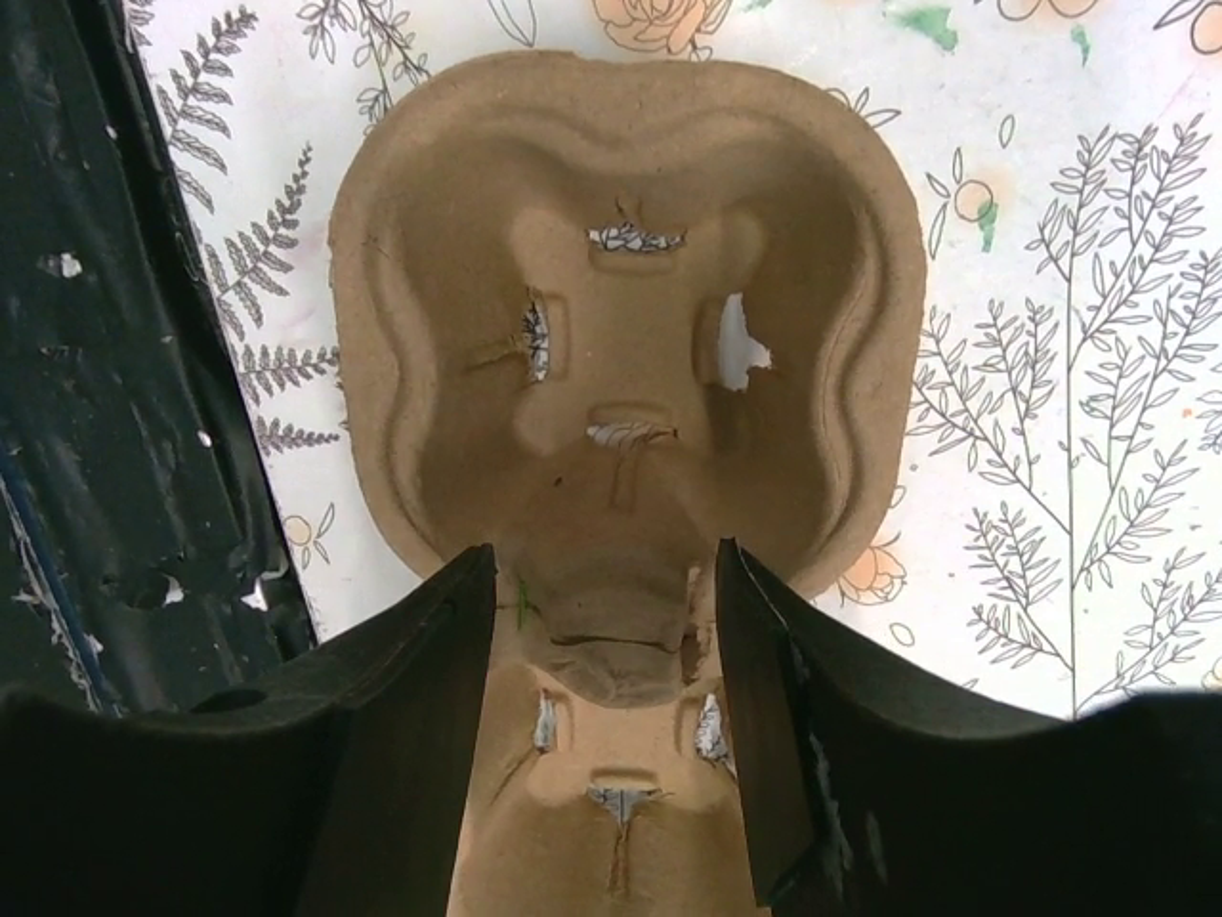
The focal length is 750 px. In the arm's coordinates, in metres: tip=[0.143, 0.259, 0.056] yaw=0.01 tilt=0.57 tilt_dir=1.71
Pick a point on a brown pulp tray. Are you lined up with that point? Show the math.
Brown pulp tray: pixel (631, 287)
Spot straight below the gripper: (604, 563)
Offset right in the picture ≈ 0.003 m
Offset up in the picture ≈ 0.051 m
Picture right, in the arm's axes = (cos(yaw), sin(yaw)) = (cos(0.01), sin(0.01)) = (1.000, 0.010)
Picture up, in the arm's axes = (-sin(yaw), cos(yaw)) = (-0.010, 1.000)
Move = offset right × picture right + offset up × picture up = 0.003 × (1.000, 0.010) + 0.051 × (-0.010, 1.000) = (0.002, 0.051) m
Target = tip + move = (0.143, 0.259) + (0.002, 0.051) = (0.145, 0.310) m
Length of the move = √(0.002² + 0.051²) = 0.051 m
Lined up (within 0.02 m)? 0.051 ≥ 0.02, so no
